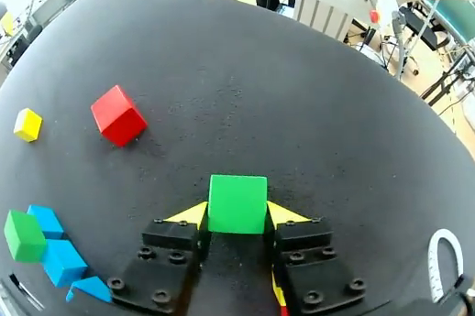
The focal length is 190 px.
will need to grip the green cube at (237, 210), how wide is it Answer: It measures about 2.8 cm.
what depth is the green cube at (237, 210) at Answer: I'd estimate 8.9 cm.
